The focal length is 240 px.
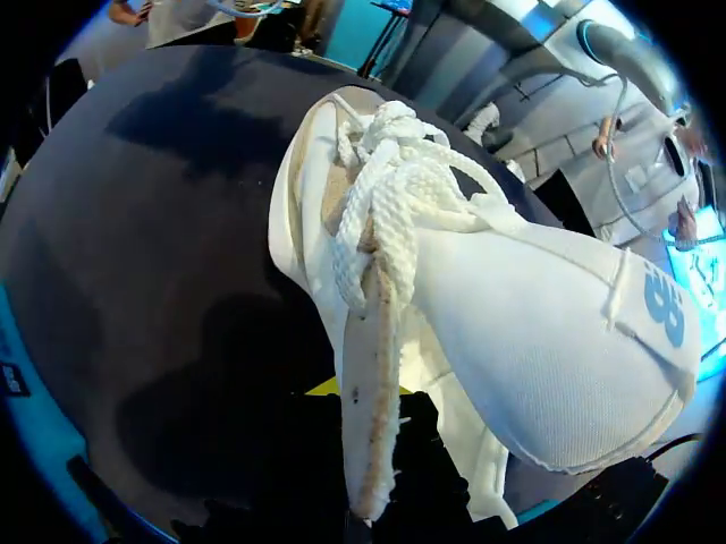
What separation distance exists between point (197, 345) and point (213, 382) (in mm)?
32

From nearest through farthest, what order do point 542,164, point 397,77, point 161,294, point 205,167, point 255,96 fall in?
1. point 161,294
2. point 205,167
3. point 255,96
4. point 397,77
5. point 542,164

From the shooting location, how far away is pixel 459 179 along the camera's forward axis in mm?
304

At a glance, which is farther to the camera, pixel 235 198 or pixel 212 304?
pixel 235 198

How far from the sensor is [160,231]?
0.526 feet

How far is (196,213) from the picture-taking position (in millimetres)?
177

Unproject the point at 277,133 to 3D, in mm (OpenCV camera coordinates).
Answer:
(-97, -167, 230)

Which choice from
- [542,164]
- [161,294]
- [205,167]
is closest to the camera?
[161,294]

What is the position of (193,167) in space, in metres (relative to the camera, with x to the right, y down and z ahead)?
(-0.175, -0.115, 0.186)

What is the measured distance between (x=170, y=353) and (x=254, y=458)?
0.108 m

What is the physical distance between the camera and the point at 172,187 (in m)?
0.174

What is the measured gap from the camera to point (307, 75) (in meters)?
0.284

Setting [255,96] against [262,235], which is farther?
[255,96]

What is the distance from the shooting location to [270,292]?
0.183 m

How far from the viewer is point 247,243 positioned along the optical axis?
0.187 metres

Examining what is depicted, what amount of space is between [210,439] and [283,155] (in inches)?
10.92

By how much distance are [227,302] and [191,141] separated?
201mm

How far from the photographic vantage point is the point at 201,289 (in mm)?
163

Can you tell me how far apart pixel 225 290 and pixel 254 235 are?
5.4 centimetres

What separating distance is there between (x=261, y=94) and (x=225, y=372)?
0.344 metres

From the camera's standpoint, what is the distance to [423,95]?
1.733 feet

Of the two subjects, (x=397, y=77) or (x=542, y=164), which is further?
(x=542, y=164)

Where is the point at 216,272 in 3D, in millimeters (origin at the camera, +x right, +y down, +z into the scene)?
(-119, -4, 171)
